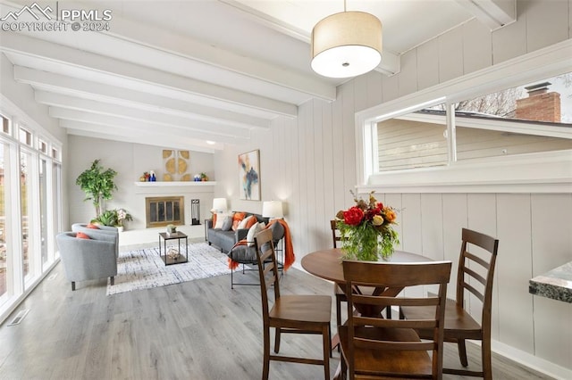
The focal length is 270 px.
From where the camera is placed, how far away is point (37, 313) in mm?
2996

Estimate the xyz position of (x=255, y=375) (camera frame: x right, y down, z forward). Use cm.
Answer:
(-22, 132, 195)

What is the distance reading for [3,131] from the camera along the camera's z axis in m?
3.00

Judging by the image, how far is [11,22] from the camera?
2352 millimetres

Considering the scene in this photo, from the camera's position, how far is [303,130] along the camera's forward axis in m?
4.40

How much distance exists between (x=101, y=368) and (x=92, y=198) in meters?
6.04

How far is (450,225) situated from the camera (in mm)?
2461

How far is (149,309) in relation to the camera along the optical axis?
3.08 m

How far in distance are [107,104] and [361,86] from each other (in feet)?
13.8

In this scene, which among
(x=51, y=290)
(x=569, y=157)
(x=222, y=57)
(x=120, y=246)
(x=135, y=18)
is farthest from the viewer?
(x=120, y=246)

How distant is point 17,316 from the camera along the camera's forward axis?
2934mm

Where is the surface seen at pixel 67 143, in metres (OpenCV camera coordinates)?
(-5.37, -1.15, 6.73)

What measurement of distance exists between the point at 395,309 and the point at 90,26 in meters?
3.87

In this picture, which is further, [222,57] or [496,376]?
[222,57]

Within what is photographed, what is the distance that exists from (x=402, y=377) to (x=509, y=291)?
1.48 meters

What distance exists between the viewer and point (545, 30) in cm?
188

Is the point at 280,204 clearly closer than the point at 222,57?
No

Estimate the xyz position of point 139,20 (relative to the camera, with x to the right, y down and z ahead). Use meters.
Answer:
(-1.22, -1.41, 2.29)

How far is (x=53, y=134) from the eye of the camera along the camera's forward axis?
5.20m

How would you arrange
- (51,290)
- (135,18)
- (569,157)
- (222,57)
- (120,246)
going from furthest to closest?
(120,246), (51,290), (222,57), (135,18), (569,157)

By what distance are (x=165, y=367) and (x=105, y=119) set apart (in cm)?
512

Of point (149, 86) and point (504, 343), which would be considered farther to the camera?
point (149, 86)

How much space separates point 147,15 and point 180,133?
14.1 feet
